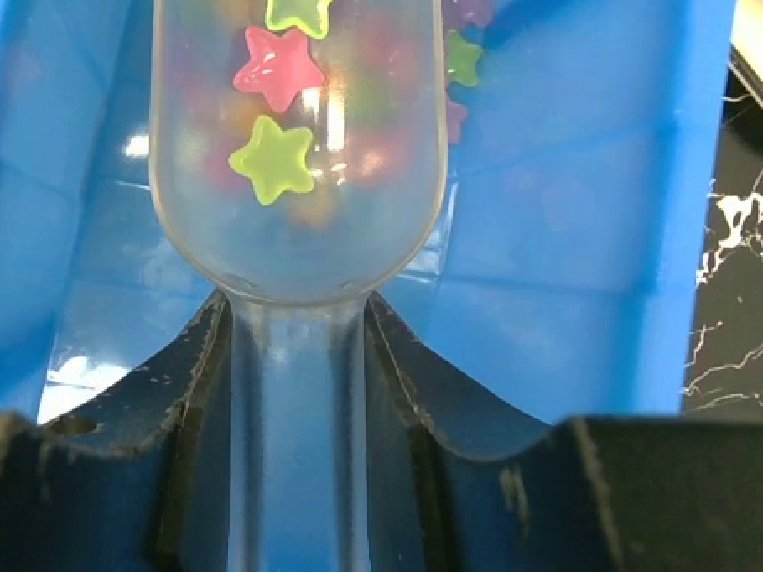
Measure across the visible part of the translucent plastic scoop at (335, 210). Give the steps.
Real size ≈ 5.4 cm
Edge pixels: (156, 210), (436, 210)
Size in pixels = 436 - 156 = 280 px
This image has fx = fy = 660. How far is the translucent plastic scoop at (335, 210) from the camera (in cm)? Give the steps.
Distance from the camera = focal length × real size / size in pixels = 660 × 5.4 / 280 = 12.7 cm
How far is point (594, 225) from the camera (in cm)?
16.2
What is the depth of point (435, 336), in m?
0.24
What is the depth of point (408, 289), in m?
0.24
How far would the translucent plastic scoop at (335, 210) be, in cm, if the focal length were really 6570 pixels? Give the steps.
Distance from the camera = focal length × real size / size in pixels = 6570 × 5.4 / 280 = 126.7 cm
